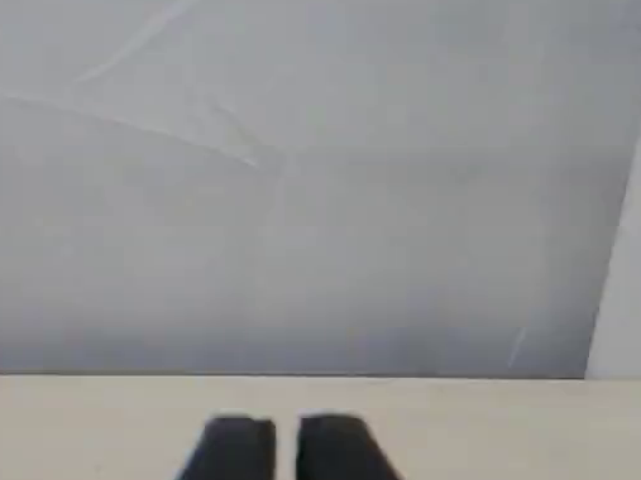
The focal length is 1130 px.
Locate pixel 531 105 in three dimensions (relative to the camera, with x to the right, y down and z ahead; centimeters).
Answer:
(13.7, -8.7, 74.4)

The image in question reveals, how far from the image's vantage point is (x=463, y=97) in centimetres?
73.7

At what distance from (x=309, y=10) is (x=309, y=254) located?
16.0cm

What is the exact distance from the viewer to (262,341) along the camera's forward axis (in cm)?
77.0

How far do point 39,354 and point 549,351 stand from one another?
350mm

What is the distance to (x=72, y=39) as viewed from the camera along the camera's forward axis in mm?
696

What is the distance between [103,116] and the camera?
2.336ft

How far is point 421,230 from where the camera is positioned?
760mm

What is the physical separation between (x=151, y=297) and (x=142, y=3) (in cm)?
19.3

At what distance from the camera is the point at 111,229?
2.408ft

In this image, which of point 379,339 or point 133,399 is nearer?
point 133,399

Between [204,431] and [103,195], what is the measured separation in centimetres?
17.7

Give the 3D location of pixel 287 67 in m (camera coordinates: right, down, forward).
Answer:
(-0.021, -0.109, 0.717)

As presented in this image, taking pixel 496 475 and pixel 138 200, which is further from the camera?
pixel 138 200

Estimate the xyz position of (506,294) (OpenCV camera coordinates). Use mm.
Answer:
(127, 38, 779)

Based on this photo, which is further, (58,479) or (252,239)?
(252,239)

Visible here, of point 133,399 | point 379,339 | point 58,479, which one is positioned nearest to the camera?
point 58,479

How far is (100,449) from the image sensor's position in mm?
621

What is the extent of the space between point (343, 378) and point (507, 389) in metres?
0.11

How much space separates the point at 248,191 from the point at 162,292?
9.0 cm

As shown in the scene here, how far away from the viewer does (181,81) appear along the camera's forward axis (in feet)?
2.34

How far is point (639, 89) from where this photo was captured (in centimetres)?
74.8

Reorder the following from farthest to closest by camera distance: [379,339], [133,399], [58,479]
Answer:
[379,339]
[133,399]
[58,479]
